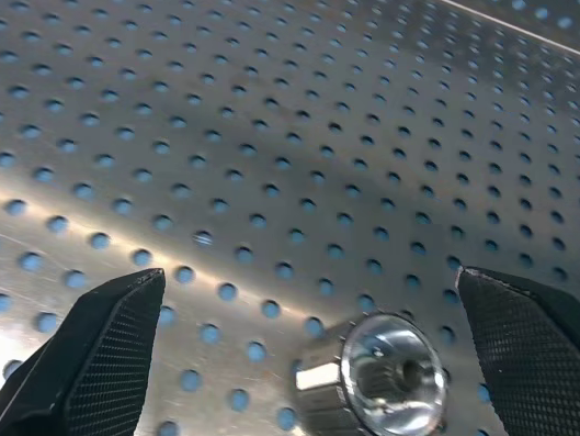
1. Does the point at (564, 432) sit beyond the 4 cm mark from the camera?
Yes.
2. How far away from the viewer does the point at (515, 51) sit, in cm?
33 cm.
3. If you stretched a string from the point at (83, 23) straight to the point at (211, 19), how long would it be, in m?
0.07 m.
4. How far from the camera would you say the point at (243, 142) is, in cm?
22 cm.
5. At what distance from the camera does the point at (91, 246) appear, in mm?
167 mm.
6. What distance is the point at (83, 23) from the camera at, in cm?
23 cm.
